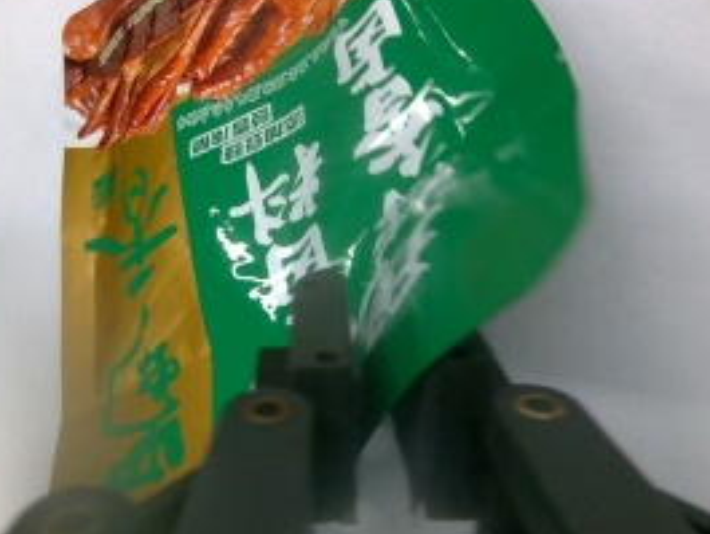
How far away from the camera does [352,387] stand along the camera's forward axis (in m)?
0.078

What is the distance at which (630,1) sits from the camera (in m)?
0.136

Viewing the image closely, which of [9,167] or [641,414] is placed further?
[9,167]

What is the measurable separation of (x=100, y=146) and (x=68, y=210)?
0.081 ft

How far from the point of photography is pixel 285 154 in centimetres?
14.9

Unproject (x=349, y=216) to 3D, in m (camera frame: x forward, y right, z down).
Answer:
(0.121, -0.001, -0.010)

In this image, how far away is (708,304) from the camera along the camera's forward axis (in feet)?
0.354

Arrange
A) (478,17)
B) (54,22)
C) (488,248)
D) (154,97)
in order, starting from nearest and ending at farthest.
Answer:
(488,248) < (478,17) < (154,97) < (54,22)

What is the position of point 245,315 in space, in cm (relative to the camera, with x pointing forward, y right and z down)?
(13.0, -2.5, 1.1)

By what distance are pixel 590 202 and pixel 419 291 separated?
4.5 cm

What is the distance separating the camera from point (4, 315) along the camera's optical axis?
0.204 m

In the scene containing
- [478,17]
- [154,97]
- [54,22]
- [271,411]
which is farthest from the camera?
[54,22]

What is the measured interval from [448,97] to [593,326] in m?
0.052

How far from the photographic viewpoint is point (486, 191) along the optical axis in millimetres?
99

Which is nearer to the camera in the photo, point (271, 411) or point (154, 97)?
point (271, 411)

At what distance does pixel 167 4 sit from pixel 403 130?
12.8cm

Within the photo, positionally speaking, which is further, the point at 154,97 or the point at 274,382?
the point at 154,97

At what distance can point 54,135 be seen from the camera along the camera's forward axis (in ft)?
0.755

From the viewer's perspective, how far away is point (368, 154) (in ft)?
0.407

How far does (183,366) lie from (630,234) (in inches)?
3.99

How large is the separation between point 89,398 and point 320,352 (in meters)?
0.108

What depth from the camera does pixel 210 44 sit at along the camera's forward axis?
0.182 metres

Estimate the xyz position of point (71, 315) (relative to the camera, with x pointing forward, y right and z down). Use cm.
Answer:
(17.2, -8.7, 1.5)
